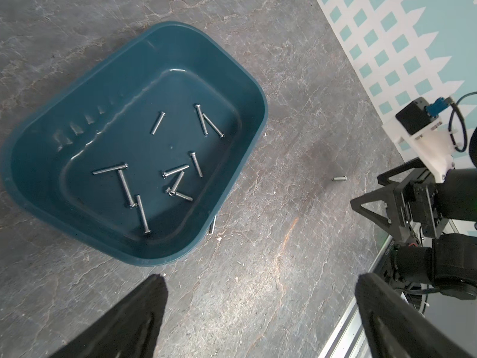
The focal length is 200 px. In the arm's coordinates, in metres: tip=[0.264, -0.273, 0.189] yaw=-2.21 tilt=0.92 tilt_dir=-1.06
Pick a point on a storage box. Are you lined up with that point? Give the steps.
Storage box: at (31, 174)
Going straight down, the gripper lands at: (191, 264)
Error right in the picture ~ -0.142 m
Error up in the picture ~ 0.071 m
Picture right, in the arm's axes = (cos(yaw), sin(yaw)) = (cos(-2.21), sin(-2.21)) = (-0.597, -0.803)
Picture up, in the arm's axes = (-sin(yaw), cos(yaw)) = (0.803, -0.597)
Move = error right * picture right + error up * picture up = -0.142 * (-0.597, -0.803) + 0.071 * (0.803, -0.597) = (0.142, 0.072) m
Target = tip + move = (0.264, -0.273) + (0.142, 0.072) = (0.406, -0.201) m
Length of the move = sqrt(0.142**2 + 0.072**2) = 0.159 m
Lined up (within 0.02 m)? 0.159 >= 0.02, so no
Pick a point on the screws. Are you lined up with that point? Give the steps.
Screws: at (110, 169)
Going straight down, the gripper lands at: (191, 264)
Error right in the picture ~ -0.099 m
Error up in the picture ~ 0.095 m
Picture right, in the arm's axes = (cos(yaw), sin(yaw)) = (cos(-2.21), sin(-2.21)) = (-0.597, -0.803)
Picture up, in the arm's axes = (-sin(yaw), cos(yaw)) = (0.803, -0.597)
Move = error right * picture right + error up * picture up = -0.099 * (-0.597, -0.803) + 0.095 * (0.803, -0.597) = (0.135, 0.023) m
Target = tip + move = (0.264, -0.273) + (0.135, 0.023) = (0.399, -0.250) m
Length of the move = sqrt(0.135**2 + 0.023**2) = 0.137 m
Lined up (within 0.02 m)? 0.137 >= 0.02, so no
